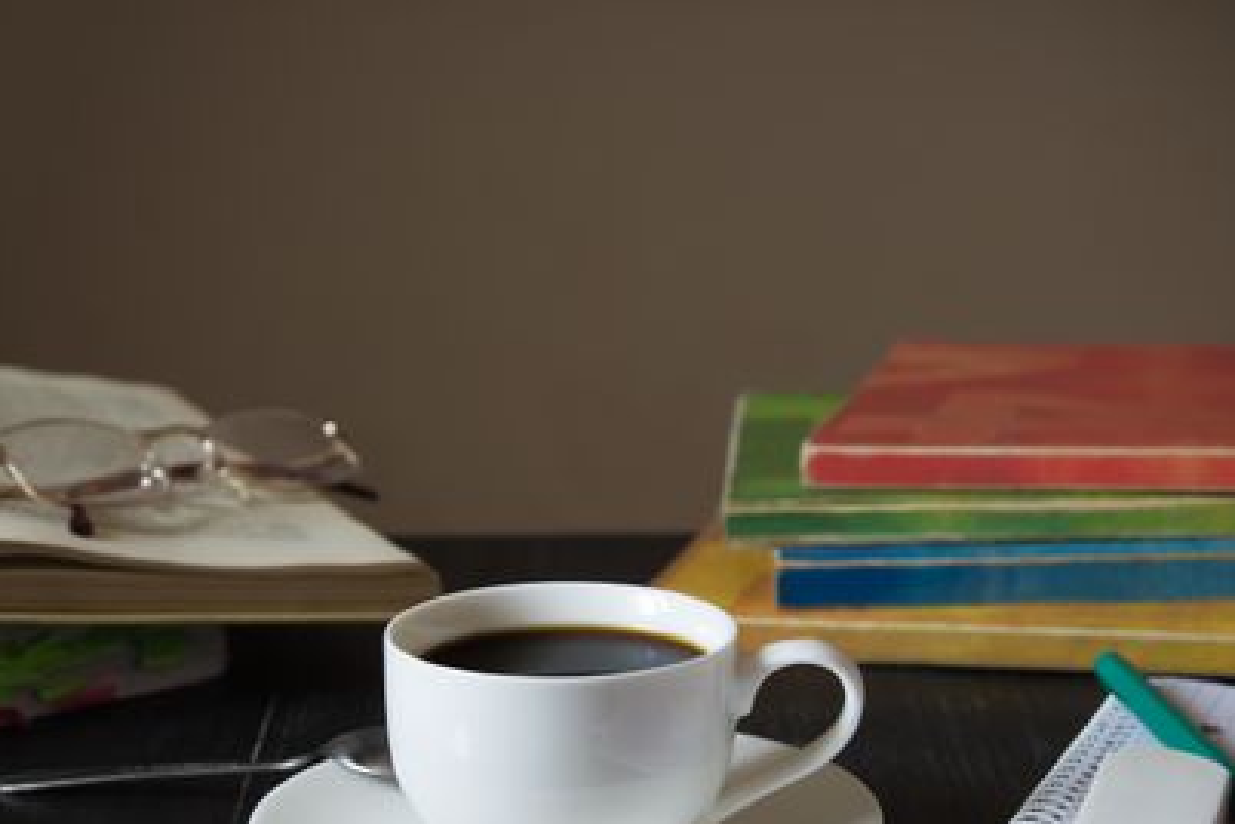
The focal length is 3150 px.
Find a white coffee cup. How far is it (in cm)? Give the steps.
Position in the image: (588, 733)
Edges: (391, 745), (858, 714)
Size in the image = √((858 − 391)² + (745 − 714)²) = 468 px
Actual size ≈ 10.6 cm
Distance from the camera = focal length × actual size ÷ size in the image = 3150 × 10.6 ÷ 468 = 71.3 cm
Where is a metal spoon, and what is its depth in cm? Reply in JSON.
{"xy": [93, 776], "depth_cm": 84.0}
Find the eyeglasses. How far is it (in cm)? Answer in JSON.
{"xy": [155, 459], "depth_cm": 101.1}
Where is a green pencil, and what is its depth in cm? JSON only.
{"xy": [1205, 748], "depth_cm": 79.1}
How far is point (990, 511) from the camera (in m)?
0.932
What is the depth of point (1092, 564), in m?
0.935
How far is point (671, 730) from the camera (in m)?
0.714
